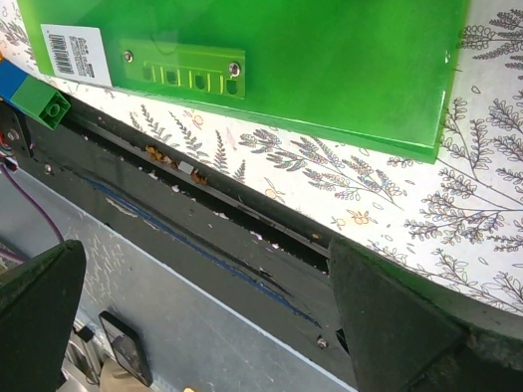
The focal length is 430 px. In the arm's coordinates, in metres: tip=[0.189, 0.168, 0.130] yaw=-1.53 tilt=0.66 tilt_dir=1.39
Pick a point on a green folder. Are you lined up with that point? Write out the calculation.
Green folder: pixel (293, 39)
Where the gripper would land if it went straight down: (351, 100)
Gap right in the image ≈ -0.037 m
Gap up in the image ≈ 0.023 m
Image right, in the arm's axes = (cos(yaw), sin(yaw)) = (cos(-1.53), sin(-1.53)) = (0.041, -0.999)
Image up, in the arm's axes = (-sin(yaw), cos(yaw)) = (0.999, 0.041)
Move = gap right × image right + gap up × image up = -0.037 × (0.041, -0.999) + 0.023 × (0.999, 0.041) = (0.021, 0.038) m
Goal = tip + move = (0.189, 0.168) + (0.021, 0.038) = (0.210, 0.206) m
Distance to move = √(0.021² + 0.038²) = 0.043 m
Lined up (within 0.02 m)? 0.043 ≥ 0.02, so no
